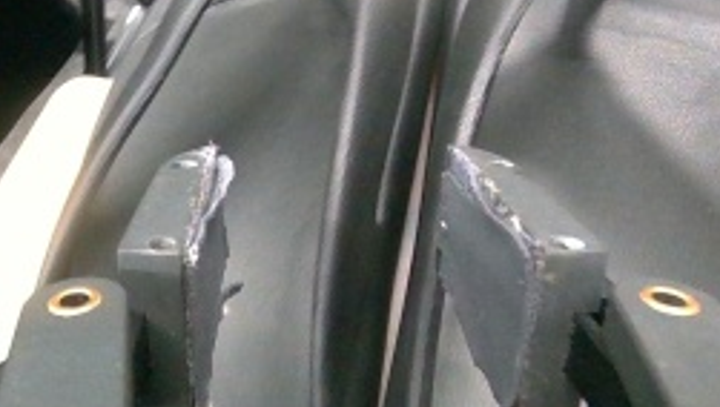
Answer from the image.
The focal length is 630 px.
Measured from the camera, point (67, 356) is 2.4 inches away.
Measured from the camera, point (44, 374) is 2.3 inches away.
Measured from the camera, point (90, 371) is 2.4 inches away.
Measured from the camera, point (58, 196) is 17.5 inches away.
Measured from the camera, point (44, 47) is 50.5 inches away.
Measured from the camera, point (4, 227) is 17.3 inches away.
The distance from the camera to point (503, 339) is 3.3 inches.
